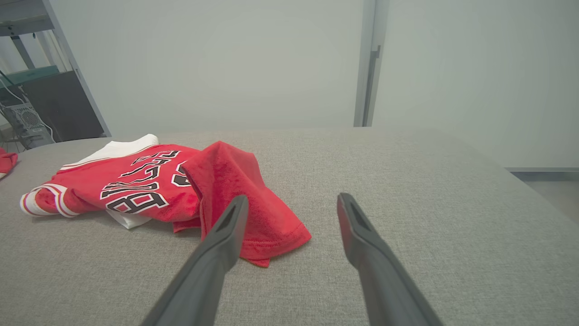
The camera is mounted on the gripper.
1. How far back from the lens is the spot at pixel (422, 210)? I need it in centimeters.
25.9 centimeters
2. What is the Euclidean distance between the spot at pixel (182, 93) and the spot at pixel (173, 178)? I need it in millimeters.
659 millimeters
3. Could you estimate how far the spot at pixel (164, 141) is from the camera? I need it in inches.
18.5 inches
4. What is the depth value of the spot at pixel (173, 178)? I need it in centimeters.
26.3 centimeters
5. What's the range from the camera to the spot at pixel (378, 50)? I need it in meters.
0.677 meters
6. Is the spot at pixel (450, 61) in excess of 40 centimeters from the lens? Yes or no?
yes
